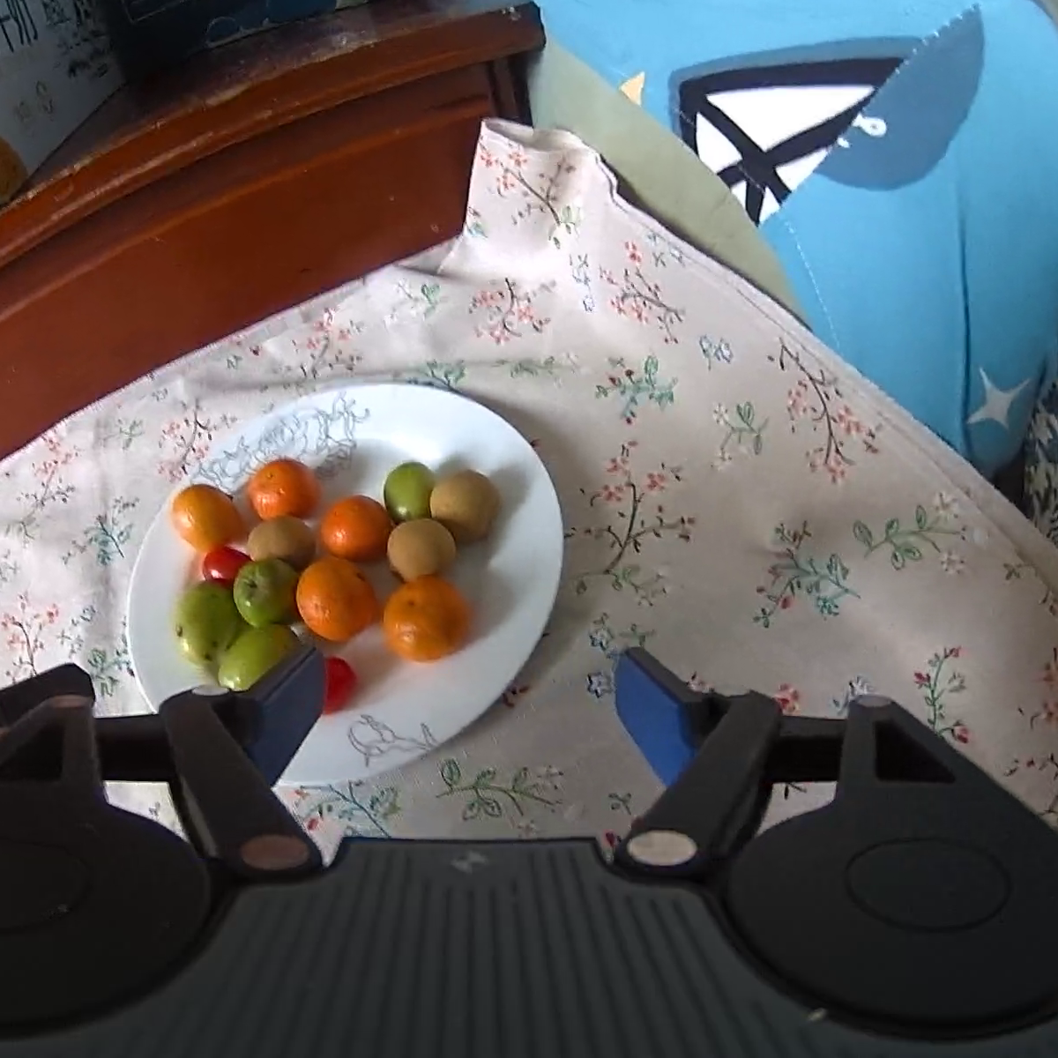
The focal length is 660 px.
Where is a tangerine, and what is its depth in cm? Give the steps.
Position in the image: (424, 618)
Endpoints: (384, 634), (466, 604)
Span in pixels = sqrt((466 - 384)^2 + (634 - 604)^2) = 87 px
Physical span ≈ 3.3 cm
Distance = focal length * physical span / span in pixels = 660 * 3.3 / 87 = 25.0 cm
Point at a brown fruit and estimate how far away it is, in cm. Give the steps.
Position in the image: (420, 546)
Endpoints: (388, 556), (453, 539)
Span in pixels = sqrt((453 - 388)^2 + (556 - 539)^2) = 67 px
Physical span ≈ 2.6 cm
Distance = focal length * physical span / span in pixels = 660 * 2.6 / 67 = 25.6 cm
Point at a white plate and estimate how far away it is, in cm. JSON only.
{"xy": [355, 431], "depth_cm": 32.7}
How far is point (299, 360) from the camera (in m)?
0.384
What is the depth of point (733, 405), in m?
0.264
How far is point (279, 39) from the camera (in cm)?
35.6
